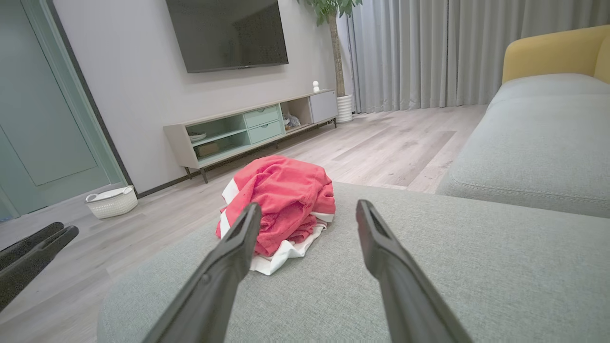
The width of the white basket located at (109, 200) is 20 centimetres.
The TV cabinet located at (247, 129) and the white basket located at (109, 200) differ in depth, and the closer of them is the white basket.
